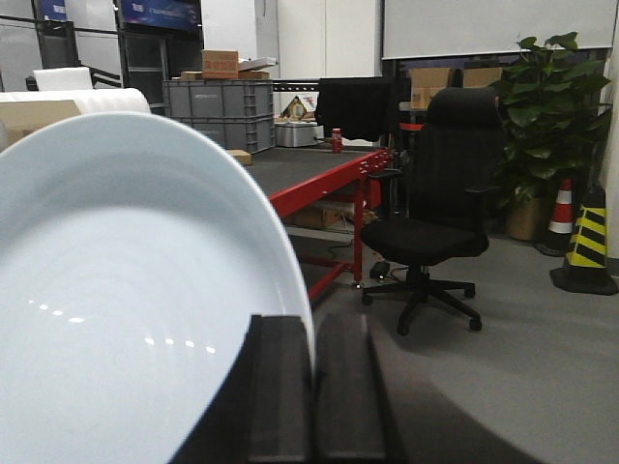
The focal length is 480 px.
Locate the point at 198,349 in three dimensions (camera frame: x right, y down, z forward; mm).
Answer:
(-37, 45, 163)

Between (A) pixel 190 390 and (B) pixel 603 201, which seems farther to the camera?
(B) pixel 603 201

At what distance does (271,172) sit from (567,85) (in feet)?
6.114

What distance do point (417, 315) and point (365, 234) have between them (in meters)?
0.490

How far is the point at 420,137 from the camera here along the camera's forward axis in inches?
99.90

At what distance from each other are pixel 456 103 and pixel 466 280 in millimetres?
1027

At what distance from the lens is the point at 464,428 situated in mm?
74

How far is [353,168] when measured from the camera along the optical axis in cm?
246.5

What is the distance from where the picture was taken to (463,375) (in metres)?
1.910

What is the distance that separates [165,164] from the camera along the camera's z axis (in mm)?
170

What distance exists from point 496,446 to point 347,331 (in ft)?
0.139

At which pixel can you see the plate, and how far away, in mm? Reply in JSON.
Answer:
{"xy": [127, 291], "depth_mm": 172}

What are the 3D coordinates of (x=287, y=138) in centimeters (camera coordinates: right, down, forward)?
(-13.9, -48.9, 304.7)

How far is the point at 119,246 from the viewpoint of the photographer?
0.177m

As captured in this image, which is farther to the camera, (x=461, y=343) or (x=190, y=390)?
(x=461, y=343)

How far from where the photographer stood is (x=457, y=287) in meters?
2.504

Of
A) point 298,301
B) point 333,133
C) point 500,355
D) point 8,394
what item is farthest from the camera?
point 333,133

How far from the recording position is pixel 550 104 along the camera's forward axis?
9.613ft
